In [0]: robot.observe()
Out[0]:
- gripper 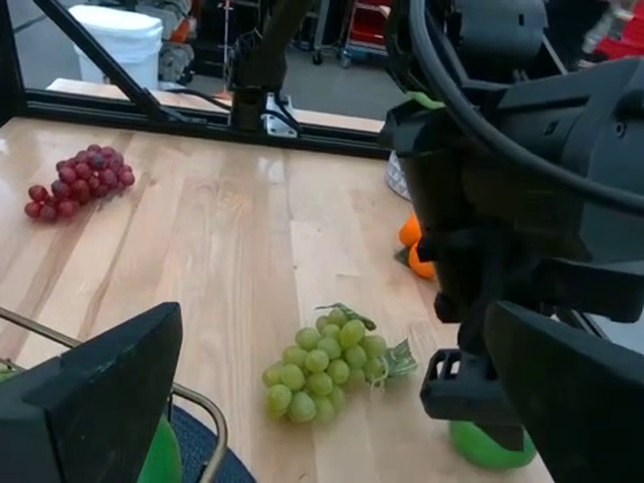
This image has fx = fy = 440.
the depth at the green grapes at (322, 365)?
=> around 0.329 m
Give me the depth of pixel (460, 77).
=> around 0.212 m
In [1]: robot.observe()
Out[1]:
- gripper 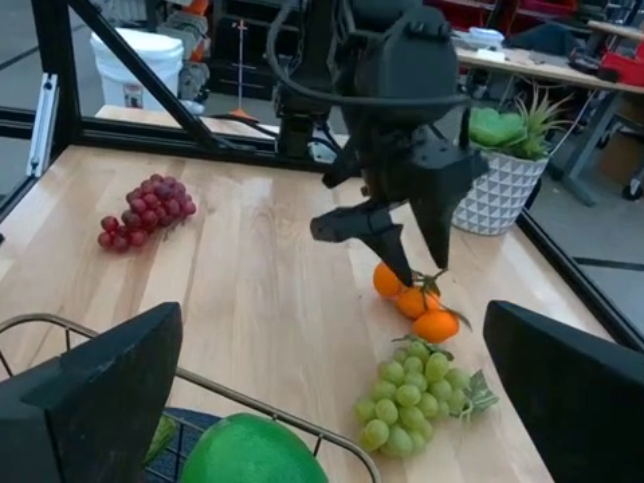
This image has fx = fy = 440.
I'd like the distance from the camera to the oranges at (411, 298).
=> around 0.468 m
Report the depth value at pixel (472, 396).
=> around 0.396 m
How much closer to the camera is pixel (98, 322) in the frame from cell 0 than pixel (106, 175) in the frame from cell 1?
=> 0.232 m
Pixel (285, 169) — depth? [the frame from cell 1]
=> around 0.721 m
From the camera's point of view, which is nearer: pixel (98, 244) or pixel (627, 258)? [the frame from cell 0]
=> pixel (627, 258)
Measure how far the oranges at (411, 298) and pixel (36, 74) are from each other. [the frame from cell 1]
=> around 3.433 m
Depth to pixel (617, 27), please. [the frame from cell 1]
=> around 3.158 m
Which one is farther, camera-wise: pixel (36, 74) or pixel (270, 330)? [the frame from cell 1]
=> pixel (36, 74)
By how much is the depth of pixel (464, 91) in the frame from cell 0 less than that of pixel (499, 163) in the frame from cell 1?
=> 0.396 m
